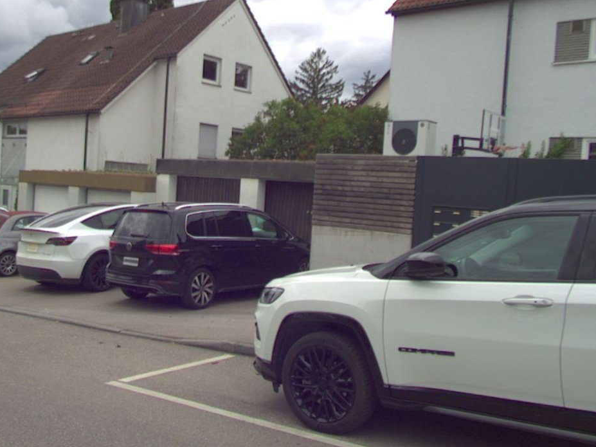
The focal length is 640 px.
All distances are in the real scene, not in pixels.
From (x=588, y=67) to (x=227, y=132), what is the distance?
44.4ft

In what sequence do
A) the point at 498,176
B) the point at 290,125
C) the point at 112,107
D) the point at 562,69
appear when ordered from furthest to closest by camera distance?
the point at 112,107, the point at 290,125, the point at 562,69, the point at 498,176

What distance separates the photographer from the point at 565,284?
3.86 m

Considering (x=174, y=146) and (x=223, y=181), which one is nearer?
(x=223, y=181)

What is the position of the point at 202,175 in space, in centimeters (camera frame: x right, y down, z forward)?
(-240, -115, 1582)

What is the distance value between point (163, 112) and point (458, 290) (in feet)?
69.2

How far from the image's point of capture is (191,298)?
32.3 ft

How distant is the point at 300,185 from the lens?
14.3 metres

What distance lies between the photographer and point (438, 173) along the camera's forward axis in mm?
9203

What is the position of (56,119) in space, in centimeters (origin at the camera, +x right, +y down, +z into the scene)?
(-934, -394, 2370)

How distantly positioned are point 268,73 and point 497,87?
12303 millimetres

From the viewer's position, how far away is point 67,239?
441 inches

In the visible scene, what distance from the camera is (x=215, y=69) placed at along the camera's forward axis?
96.0 ft

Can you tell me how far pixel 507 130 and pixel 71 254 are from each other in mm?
11619

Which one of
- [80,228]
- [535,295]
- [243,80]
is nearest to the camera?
[535,295]

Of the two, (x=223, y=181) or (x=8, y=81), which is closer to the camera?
(x=223, y=181)

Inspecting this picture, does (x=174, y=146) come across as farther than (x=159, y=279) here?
Yes

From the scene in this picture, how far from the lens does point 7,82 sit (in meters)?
30.2

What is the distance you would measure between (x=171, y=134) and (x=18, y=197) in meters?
6.51

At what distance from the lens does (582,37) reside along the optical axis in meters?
16.5

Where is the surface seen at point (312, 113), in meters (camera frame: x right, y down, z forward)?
(0.41, -3.45, 20.93)

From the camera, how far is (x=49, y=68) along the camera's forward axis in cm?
2896

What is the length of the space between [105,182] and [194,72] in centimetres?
833
